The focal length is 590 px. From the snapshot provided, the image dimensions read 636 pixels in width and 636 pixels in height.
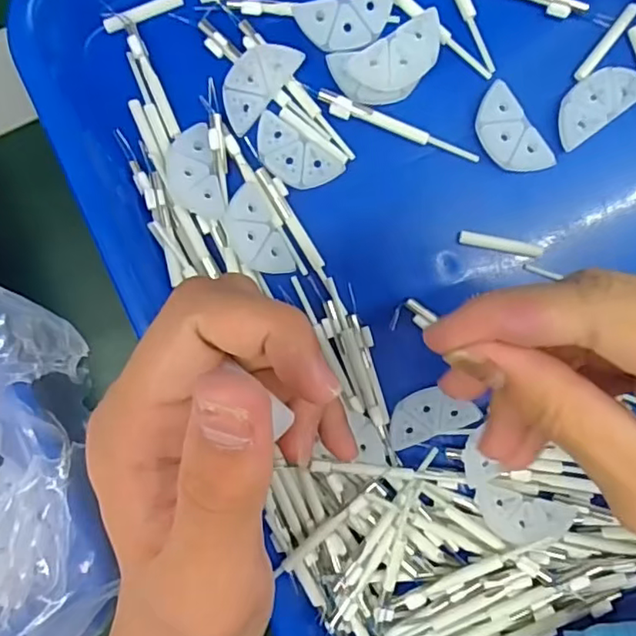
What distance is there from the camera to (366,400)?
0.810 feet

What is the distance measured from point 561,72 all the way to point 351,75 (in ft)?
0.280

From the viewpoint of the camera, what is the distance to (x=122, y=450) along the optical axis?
0.155 m

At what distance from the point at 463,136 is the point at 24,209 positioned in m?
0.202

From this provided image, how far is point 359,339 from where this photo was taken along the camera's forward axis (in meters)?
0.249

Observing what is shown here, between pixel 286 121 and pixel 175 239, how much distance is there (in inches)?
2.61

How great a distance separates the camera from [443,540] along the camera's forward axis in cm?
24.5

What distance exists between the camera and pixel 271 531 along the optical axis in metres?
0.240

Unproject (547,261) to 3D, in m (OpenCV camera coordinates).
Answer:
(0.095, -0.023, 0.245)

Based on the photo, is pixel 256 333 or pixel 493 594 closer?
pixel 256 333

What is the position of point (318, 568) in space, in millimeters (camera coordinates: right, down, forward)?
(0, 105, 248)

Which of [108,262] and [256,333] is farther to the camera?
[108,262]

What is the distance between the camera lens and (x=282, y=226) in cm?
24.7

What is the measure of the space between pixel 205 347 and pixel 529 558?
16.8 centimetres

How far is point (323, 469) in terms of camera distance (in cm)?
23.9

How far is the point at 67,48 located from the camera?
0.235 meters

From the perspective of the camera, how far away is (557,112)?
0.240 meters

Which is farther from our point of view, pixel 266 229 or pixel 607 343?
pixel 266 229

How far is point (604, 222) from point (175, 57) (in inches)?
7.40

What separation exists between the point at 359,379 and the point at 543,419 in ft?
0.316

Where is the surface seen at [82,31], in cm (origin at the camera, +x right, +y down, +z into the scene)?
(-9.4, -11.5, 23.8)
